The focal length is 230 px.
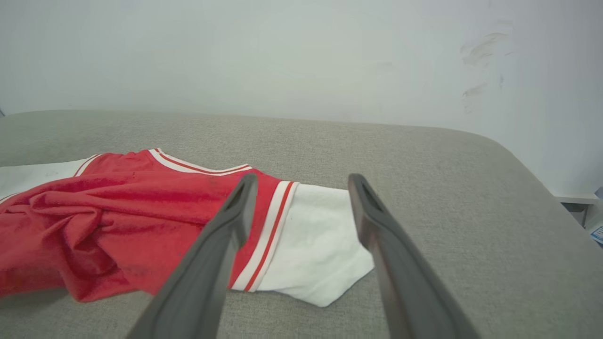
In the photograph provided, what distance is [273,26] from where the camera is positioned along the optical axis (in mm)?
483

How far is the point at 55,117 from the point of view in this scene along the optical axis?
1.479 feet

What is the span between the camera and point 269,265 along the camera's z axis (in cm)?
19.4

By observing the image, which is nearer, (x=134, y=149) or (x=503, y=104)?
(x=134, y=149)

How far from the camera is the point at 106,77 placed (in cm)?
59.7

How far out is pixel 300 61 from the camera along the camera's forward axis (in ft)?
1.707

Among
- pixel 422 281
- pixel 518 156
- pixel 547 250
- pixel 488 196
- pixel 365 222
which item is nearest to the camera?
pixel 422 281

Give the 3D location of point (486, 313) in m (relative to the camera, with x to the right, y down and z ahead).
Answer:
(0.151, 0.120, 0.178)

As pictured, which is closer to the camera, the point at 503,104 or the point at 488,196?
the point at 488,196

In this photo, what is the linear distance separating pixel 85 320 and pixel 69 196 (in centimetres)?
10.5

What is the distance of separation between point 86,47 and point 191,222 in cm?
67.5

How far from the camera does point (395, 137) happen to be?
38.9 cm

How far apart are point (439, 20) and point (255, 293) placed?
563mm

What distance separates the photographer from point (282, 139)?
0.369 meters

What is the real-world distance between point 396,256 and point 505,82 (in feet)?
2.094

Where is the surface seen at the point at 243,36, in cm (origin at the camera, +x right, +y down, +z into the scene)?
(-12.7, -28.9, 50.0)

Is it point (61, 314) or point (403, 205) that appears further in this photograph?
point (403, 205)

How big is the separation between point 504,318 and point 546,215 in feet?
0.552

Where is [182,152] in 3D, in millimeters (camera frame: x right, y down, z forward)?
(-175, -22, 335)

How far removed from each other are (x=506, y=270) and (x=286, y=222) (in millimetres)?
212

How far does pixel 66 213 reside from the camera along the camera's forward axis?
0.184 m

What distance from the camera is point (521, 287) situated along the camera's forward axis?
194 mm

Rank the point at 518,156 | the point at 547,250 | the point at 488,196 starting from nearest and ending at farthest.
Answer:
the point at 547,250
the point at 488,196
the point at 518,156
